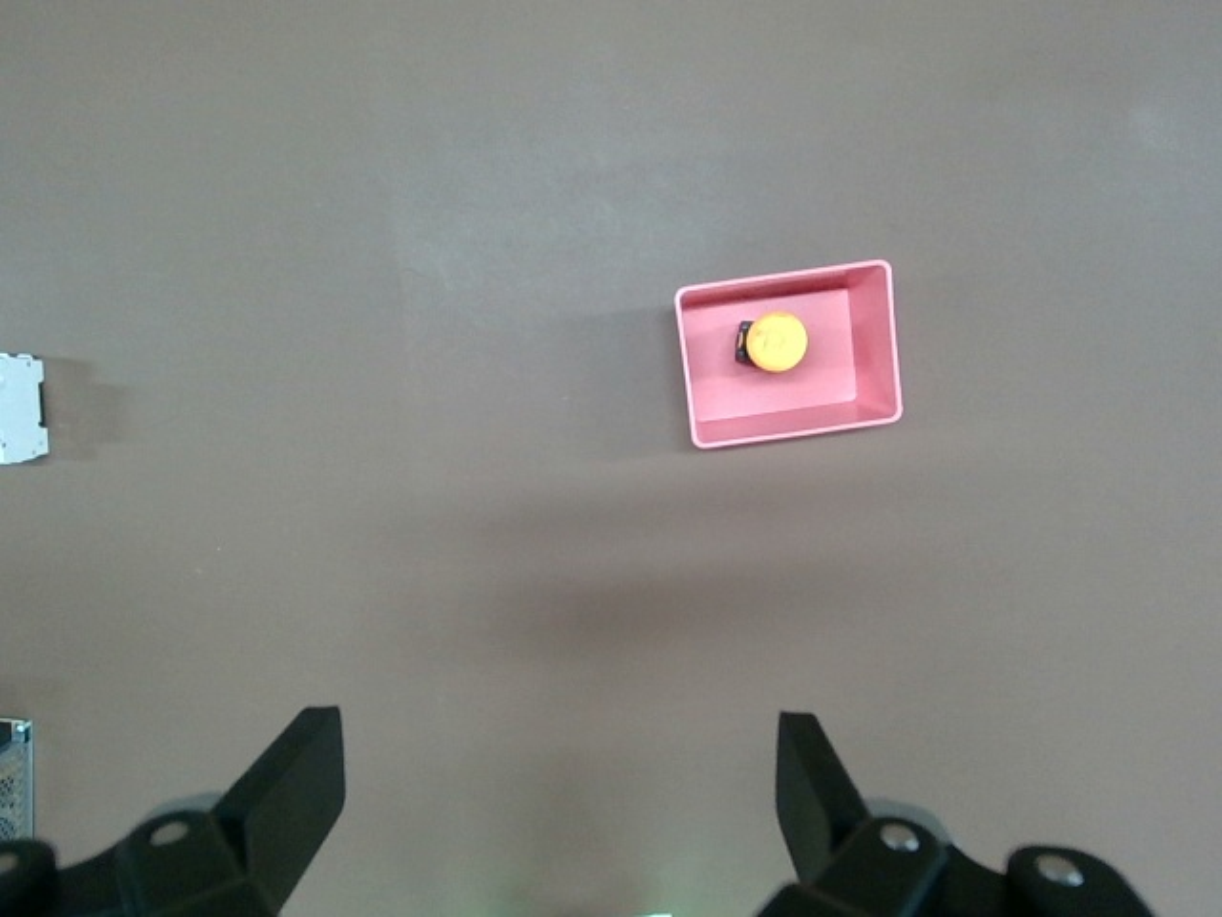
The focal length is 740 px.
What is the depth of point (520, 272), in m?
0.556
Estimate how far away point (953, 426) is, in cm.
57.3
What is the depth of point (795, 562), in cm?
59.1
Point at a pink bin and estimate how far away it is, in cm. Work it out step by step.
Position in the image: (869, 363)
Edge pixels: (683, 370), (897, 341)
Size in pixels = √((897 − 683)² + (370 − 341)²) = 216 px
Real size ≈ 15.4 cm
Depth = focal length × real size ÷ size in pixels = 740 × 15.4 ÷ 216 = 52.8 cm
